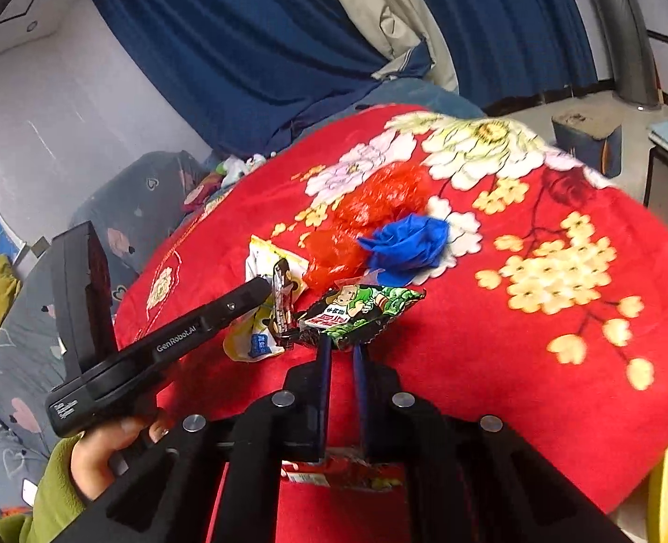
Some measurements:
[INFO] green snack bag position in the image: (367, 311)
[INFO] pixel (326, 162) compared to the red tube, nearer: red tube not visible
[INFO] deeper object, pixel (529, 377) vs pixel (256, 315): pixel (256, 315)
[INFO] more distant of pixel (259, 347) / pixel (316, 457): pixel (259, 347)
